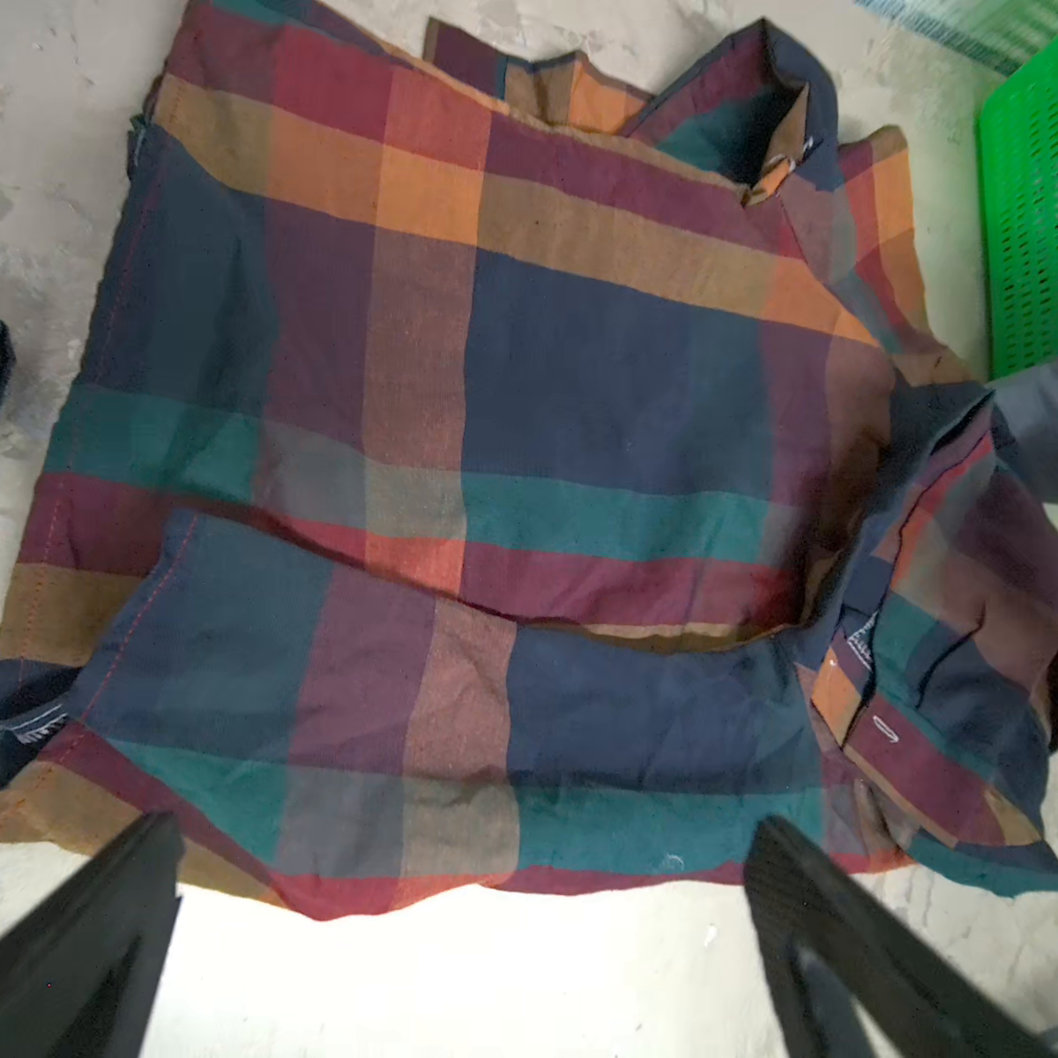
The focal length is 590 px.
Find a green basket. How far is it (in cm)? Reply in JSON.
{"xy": [1056, 134], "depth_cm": 41.9}
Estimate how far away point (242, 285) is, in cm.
24.3
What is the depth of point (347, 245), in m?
0.281
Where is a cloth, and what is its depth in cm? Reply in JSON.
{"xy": [551, 409], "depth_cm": 30.8}
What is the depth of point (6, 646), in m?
0.219
